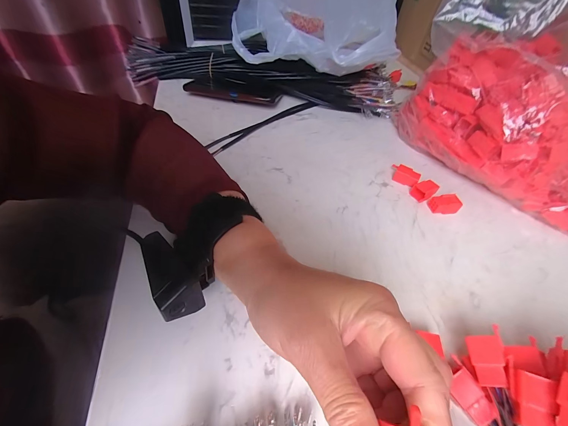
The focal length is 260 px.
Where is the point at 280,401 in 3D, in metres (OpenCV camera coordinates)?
(-0.002, 0.131, 0.180)

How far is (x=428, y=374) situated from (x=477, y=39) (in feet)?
1.316

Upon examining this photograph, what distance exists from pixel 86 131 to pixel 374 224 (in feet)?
0.943

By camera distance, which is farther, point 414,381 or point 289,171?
point 289,171

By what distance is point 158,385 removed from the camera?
0.593 feet

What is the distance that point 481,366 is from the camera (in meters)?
0.176

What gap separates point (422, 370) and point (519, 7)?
43.0 centimetres

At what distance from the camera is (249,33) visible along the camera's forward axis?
0.464 m

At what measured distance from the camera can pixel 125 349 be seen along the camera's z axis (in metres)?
0.193

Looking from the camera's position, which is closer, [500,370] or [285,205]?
[500,370]

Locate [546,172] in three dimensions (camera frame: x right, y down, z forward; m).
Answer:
(0.297, -0.045, 0.293)

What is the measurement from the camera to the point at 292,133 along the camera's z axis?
40.4 centimetres

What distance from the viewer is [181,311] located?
179mm

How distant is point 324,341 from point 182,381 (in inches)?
4.81

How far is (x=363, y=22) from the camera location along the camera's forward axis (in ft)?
1.432

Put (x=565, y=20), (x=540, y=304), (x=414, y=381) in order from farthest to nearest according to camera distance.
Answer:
(x=565, y=20), (x=540, y=304), (x=414, y=381)

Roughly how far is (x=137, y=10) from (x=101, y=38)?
0.170 metres

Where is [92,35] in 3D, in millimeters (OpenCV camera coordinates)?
(-502, -463, 680)

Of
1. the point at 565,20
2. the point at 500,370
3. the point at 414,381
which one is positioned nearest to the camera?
the point at 414,381

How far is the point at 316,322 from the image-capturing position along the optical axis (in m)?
0.128

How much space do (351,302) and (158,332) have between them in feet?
0.510

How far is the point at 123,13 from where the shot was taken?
0.640m
